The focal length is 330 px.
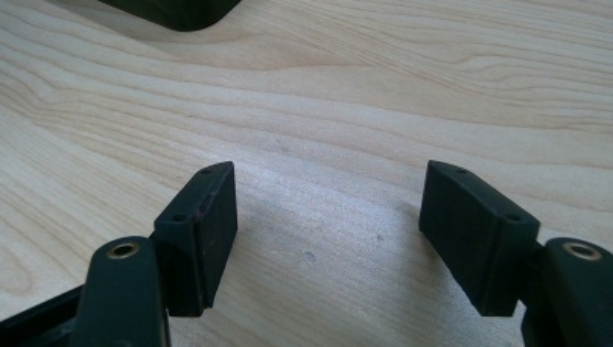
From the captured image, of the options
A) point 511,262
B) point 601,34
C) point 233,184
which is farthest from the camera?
point 601,34

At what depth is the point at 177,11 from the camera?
0.147m

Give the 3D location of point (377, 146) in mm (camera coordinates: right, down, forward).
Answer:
(26, -10, 120)

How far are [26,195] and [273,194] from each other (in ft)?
0.289

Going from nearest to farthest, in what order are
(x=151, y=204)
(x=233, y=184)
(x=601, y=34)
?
(x=233, y=184) < (x=151, y=204) < (x=601, y=34)

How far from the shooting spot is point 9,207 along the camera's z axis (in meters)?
0.113

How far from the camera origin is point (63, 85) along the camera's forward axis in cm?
14.1

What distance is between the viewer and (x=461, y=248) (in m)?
0.074

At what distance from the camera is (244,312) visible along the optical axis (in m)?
0.094

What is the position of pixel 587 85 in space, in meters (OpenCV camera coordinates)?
(0.111, -0.034, 0.131)

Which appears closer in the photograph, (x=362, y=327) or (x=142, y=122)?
(x=362, y=327)

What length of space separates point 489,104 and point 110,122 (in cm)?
14.9

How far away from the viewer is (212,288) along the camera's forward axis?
7.2 cm

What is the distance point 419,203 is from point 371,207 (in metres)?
0.016

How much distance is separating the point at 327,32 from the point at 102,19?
11.4cm

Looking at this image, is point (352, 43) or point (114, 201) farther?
point (352, 43)

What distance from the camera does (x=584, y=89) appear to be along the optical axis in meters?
0.130

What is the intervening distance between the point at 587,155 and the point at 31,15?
0.256m

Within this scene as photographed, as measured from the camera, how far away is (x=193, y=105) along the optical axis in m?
0.133

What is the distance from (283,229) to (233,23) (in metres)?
0.107

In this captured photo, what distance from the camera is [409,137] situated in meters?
0.121

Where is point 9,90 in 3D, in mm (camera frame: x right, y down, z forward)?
(-129, -36, 141)

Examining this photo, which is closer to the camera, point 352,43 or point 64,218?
point 64,218
